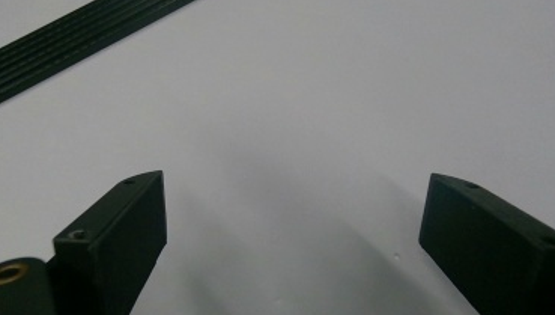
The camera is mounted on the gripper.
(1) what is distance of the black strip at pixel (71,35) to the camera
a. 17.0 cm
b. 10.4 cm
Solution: a
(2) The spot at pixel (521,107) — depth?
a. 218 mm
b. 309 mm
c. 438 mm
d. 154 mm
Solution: d
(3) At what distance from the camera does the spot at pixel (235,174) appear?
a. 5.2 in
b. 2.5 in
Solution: a
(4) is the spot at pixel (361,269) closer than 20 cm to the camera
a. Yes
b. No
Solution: a
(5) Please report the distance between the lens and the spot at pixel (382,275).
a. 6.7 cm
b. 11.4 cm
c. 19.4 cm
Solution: b
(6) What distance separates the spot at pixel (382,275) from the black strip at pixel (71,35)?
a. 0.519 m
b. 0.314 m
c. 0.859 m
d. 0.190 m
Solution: d
